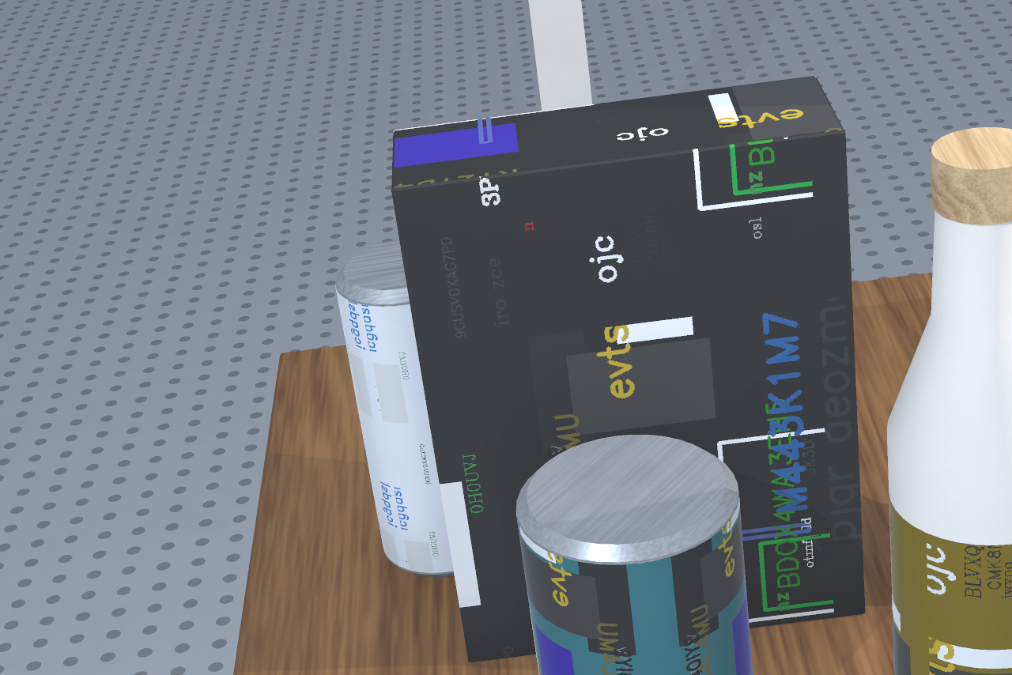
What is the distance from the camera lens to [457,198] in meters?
0.650

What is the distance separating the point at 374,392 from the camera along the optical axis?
0.755 metres

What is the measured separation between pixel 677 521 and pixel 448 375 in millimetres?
110

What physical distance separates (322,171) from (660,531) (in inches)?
100.11

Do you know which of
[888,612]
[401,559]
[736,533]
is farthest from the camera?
[401,559]

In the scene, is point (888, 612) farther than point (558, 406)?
Yes

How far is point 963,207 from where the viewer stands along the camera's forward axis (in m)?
0.541

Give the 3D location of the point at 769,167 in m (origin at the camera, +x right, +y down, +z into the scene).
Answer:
(0.089, -0.058, 0.649)

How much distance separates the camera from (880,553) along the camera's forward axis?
772mm

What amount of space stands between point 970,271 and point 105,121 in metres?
3.028

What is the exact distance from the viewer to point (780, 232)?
2.168ft

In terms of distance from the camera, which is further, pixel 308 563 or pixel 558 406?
pixel 308 563

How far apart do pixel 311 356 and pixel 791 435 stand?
13.66 inches

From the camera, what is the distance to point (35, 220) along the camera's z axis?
3074mm

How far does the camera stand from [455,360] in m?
0.679

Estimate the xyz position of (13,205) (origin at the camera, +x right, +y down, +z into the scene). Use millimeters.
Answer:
(-805, -216, 3141)

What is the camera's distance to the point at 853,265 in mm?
2592
